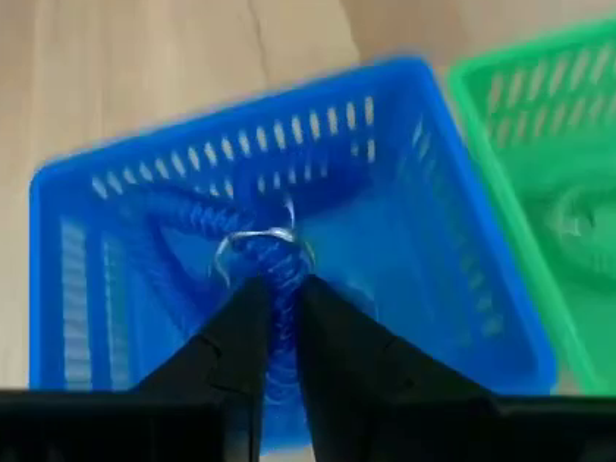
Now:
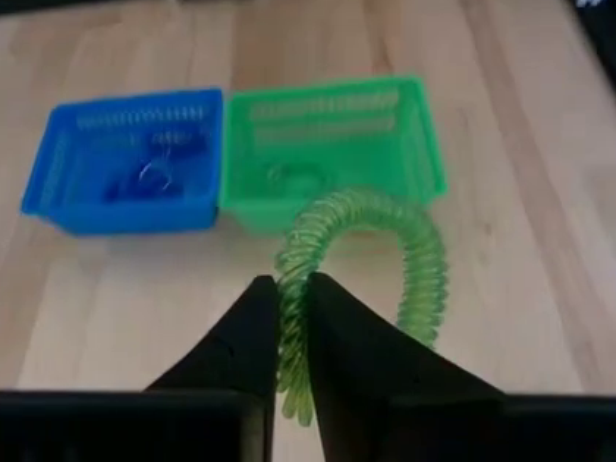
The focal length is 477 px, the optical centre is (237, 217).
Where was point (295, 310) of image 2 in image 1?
on the gripper
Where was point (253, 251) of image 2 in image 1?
hidden
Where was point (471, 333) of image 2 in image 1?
out of view
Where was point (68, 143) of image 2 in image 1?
[85, 233]
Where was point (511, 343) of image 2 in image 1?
out of view
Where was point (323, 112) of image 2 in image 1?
out of view
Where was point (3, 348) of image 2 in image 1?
out of view
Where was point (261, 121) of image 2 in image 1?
[507, 105]
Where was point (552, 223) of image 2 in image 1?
out of view
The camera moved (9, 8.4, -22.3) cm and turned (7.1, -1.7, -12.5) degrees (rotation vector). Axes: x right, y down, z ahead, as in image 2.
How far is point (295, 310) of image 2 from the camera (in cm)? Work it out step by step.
Match in image 1: it moves with the camera, so can't triangulate
Estimated depth ≈ 9.6 cm
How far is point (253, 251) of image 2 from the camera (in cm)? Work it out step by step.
Match in image 1: hidden, so can't triangulate
Estimated depth ≈ 37.0 cm
